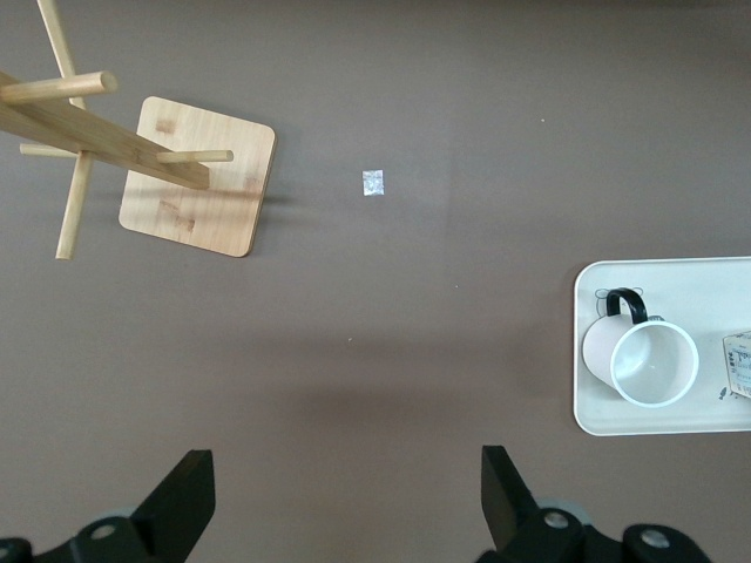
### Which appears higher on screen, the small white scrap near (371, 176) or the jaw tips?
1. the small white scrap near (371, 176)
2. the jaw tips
1.

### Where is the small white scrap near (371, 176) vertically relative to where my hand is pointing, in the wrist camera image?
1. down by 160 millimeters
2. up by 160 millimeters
2.

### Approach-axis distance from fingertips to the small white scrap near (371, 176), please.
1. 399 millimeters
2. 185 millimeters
1.

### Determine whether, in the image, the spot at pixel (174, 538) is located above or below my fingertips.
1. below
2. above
1.

